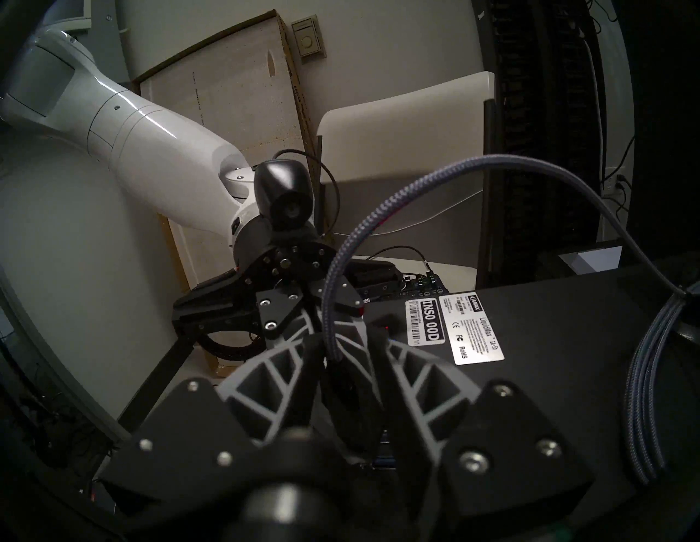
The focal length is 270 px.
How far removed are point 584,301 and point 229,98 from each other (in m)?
1.007

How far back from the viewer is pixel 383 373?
95 millimetres

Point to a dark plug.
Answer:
(343, 382)

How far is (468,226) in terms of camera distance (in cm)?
101.8

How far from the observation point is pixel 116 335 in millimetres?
919

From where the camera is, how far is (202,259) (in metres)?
0.982

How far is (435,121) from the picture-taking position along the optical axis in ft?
1.908

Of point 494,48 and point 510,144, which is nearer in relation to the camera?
point 494,48

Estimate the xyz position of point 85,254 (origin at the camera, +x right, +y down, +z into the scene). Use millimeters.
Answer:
(-974, -36, 831)

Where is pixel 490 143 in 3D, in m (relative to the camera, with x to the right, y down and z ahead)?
(0.285, -0.238, 0.491)

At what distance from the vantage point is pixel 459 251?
3.489 ft

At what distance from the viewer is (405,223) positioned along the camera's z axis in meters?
1.058

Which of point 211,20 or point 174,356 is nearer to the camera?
point 211,20

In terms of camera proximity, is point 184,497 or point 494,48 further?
point 494,48

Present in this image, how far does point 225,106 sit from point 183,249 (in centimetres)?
54.1

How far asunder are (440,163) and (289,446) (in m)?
0.662

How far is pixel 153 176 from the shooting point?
0.223 metres

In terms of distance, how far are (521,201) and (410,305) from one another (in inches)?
32.47
